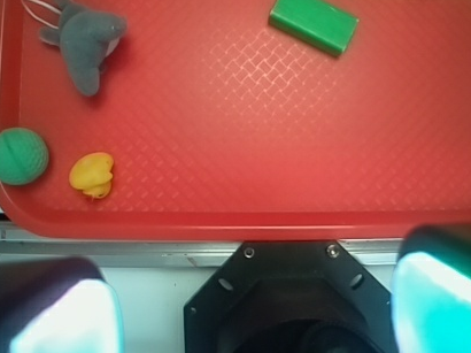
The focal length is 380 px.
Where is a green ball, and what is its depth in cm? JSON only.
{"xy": [17, 154], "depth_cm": 25.0}
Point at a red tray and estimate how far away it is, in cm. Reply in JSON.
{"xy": [256, 210], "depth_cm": 28.4}
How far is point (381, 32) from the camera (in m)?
0.295
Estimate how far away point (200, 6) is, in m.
0.293
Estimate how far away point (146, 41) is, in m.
0.290
